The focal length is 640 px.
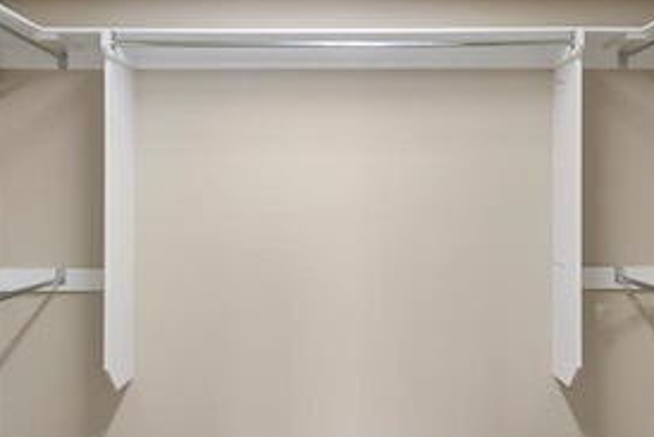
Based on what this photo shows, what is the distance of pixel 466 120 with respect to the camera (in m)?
2.73

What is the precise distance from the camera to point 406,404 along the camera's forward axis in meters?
2.80

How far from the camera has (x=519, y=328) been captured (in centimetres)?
279

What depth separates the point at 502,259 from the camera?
2.77m

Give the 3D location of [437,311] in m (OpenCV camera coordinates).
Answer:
(0.48, 0.39, 2.79)

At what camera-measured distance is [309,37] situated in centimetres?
244

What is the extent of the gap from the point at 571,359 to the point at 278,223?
1.29 metres

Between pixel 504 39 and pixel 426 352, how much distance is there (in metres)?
1.34

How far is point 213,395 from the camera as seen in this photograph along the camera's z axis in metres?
2.80

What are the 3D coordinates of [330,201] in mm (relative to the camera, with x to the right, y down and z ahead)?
(17, -79, 2764)

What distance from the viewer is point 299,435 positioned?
2798 mm

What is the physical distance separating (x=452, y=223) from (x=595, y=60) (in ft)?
3.03

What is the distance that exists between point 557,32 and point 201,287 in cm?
176

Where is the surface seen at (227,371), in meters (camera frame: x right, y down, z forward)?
(-0.42, 0.64, 2.80)

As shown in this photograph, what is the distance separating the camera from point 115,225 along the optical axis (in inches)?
95.4

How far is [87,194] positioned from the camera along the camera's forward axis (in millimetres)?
2775

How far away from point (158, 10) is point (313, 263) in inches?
49.9

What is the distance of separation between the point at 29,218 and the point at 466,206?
1.88 meters
